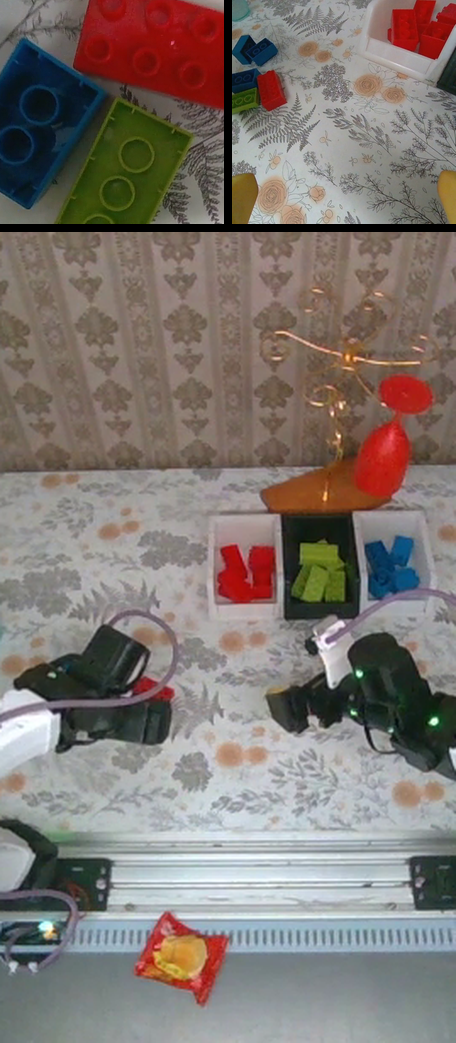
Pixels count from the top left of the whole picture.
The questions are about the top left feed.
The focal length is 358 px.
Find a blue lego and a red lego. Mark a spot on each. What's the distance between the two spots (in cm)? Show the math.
Blue lego: pixel (25, 134), depth ≈ 12.4 cm
Red lego: pixel (172, 56), depth ≈ 12.0 cm
Offset across the image ≈ 5.7 cm
Depth offset = 12.4 - 12.0 = 0.4 cm
Total distance = √(offset across the image² + depth offset²) = √(5.7² + 0.4²) = 5.7 cm
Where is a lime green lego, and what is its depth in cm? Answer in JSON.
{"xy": [117, 187], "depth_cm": 13.3}
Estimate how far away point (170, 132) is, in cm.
13.1
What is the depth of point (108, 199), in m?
0.134
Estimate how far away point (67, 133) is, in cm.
13.2
